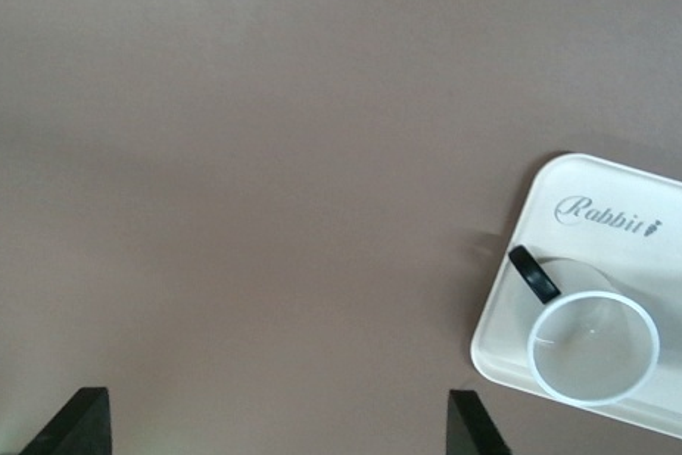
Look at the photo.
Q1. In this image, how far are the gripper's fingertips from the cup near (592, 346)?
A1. about 416 millimeters

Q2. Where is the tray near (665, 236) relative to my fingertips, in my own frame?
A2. right: 309 millimeters, then up: 7 millimeters, then forward: 322 millimeters

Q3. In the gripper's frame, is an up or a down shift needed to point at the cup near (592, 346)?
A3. down

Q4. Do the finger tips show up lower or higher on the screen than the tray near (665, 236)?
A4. lower

